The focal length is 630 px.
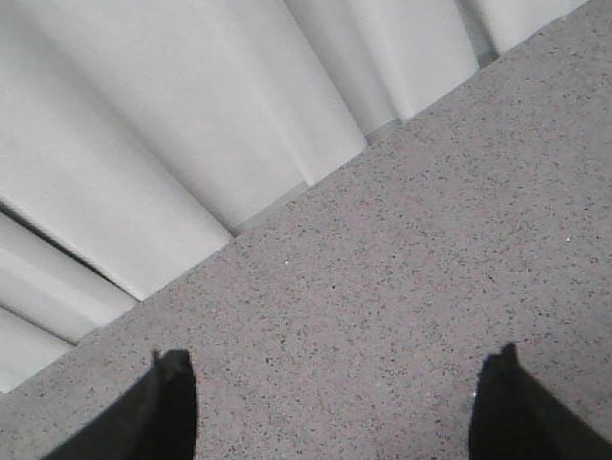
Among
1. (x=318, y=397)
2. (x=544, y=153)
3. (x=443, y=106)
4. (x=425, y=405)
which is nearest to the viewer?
(x=425, y=405)

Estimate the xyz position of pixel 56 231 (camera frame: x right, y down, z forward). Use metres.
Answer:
(-0.196, 0.001, 0.514)

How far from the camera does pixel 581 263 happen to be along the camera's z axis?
46.7 cm

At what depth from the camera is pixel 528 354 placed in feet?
1.461

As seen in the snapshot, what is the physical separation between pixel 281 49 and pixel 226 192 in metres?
0.168

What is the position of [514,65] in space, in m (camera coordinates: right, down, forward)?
(0.200, -0.158, 0.597)

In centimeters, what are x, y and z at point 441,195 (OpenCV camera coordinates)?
(11.8, -3.0, 54.8)

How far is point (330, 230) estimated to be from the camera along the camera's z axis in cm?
57.4

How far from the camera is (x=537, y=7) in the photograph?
1.927ft

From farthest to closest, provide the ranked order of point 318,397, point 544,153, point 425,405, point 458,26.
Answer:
point 458,26
point 544,153
point 318,397
point 425,405

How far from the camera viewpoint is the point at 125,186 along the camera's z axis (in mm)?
518

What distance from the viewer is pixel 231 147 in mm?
570

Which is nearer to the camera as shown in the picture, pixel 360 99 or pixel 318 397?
pixel 318 397

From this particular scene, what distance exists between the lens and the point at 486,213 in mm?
521

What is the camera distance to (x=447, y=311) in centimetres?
48.7

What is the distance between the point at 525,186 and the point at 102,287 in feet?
1.247

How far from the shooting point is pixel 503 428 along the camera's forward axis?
9.7 centimetres

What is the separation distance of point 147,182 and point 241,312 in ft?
0.452

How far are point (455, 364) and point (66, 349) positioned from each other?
36.6 cm

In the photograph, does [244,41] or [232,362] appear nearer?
[244,41]

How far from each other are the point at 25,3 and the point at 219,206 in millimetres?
248

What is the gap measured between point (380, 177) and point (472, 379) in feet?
0.695

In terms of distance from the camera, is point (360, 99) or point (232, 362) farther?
point (360, 99)
